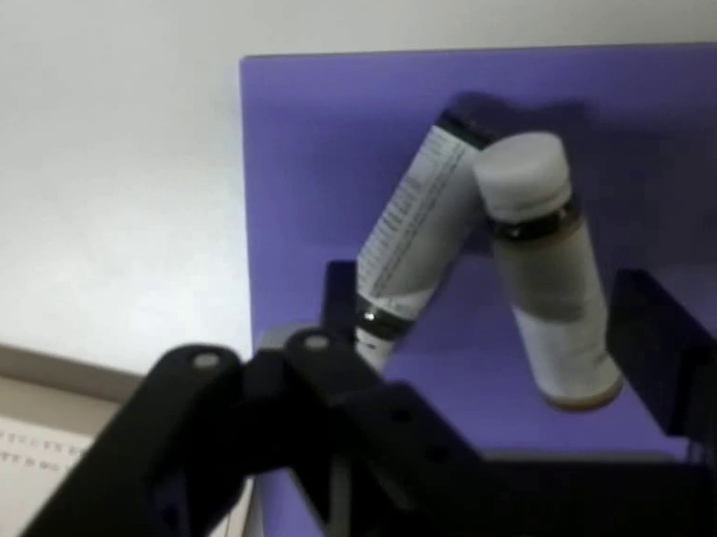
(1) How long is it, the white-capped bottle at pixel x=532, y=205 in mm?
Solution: around 76 mm
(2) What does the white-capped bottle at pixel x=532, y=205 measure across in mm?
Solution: 23 mm, roughly.
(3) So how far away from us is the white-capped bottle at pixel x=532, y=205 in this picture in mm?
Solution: I'd say 167 mm.
